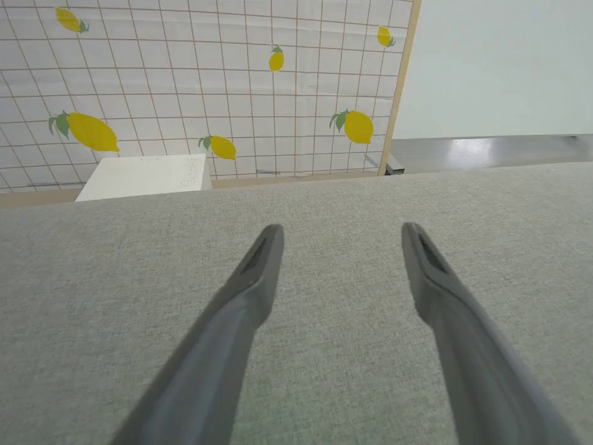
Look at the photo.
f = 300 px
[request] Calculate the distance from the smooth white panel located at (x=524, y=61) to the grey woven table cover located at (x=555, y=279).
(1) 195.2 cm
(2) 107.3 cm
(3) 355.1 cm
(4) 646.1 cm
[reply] 2
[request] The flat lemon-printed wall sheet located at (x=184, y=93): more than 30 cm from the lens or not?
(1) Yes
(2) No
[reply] 1
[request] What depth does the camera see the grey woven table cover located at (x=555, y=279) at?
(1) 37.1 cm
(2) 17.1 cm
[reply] 2
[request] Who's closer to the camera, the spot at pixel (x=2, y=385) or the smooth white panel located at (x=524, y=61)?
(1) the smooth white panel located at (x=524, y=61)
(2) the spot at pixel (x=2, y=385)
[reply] 2
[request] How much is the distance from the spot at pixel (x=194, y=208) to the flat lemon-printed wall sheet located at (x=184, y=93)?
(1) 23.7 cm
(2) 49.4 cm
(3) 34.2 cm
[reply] 2
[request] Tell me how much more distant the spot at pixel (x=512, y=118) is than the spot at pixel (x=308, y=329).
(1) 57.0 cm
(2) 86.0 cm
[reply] 2
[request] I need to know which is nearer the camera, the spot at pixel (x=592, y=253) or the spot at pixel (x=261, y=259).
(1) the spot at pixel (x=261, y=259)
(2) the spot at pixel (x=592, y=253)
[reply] 1
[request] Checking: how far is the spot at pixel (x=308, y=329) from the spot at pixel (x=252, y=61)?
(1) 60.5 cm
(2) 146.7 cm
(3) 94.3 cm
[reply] 1
